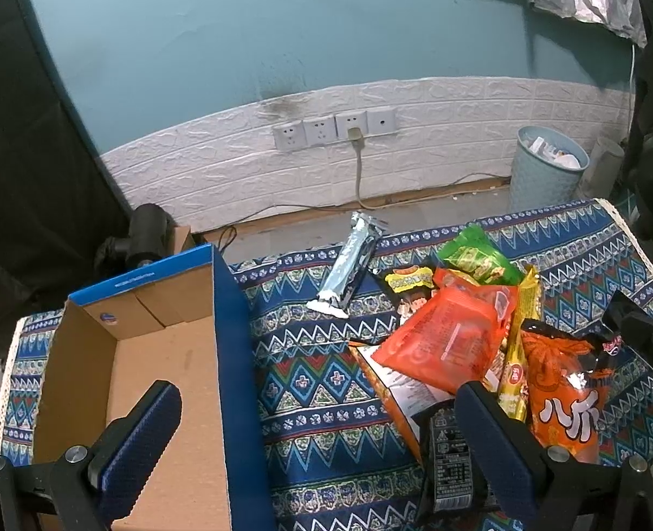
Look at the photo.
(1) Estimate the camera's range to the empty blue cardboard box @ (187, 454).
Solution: 29.6 cm
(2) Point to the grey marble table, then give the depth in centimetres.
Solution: I can't spot any grey marble table.
